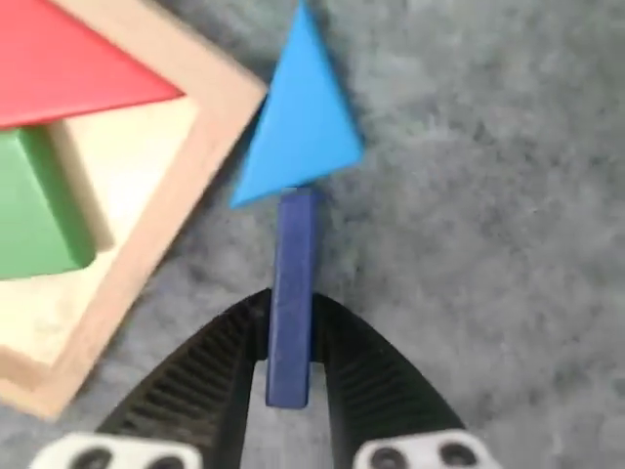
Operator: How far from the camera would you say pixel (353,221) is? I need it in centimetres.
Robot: 11 centimetres
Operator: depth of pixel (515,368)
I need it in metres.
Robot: 0.13 metres
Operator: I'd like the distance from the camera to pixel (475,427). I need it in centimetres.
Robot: 14 centimetres
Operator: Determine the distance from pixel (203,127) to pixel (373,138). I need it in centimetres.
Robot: 4 centimetres
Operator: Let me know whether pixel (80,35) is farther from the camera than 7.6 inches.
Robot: no
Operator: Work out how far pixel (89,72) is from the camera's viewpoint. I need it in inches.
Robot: 4 inches
